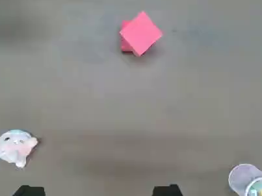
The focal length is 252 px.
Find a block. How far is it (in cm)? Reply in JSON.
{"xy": [140, 34], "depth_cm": 48.1}
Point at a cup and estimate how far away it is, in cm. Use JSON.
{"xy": [257, 190], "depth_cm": 53.7}
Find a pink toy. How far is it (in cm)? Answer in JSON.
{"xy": [13, 147], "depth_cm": 56.0}
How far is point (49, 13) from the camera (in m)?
0.59
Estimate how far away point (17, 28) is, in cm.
59.8
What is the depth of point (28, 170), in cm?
64.8
